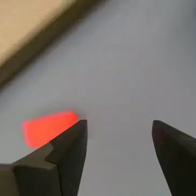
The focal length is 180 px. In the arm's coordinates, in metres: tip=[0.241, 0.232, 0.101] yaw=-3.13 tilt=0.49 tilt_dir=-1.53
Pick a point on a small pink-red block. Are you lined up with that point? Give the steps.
Small pink-red block: at (50, 128)
Spot straight below the gripper: (115, 128)
Offset right in the image ≈ -0.073 m
Offset up in the image ≈ 0.000 m
Image right, in the arm's axes = (cos(yaw), sin(yaw)) = (cos(-3.13), sin(-3.13)) = (-1.000, -0.012)
Image up, in the arm's axes = (-sin(yaw), cos(yaw)) = (0.012, -1.000)
Move = offset right × image right + offset up × image up = -0.073 × (-1.000, -0.012) + 0.000 × (0.012, -1.000) = (0.073, 0.001) m
New position = tip + move = (0.241, 0.232) + (0.073, 0.001) = (0.314, 0.233) m
Distance to move = √(0.073² + 0.001²) = 0.073 m
Lined up (within 0.02 m)? 0.073 ≥ 0.02, so no
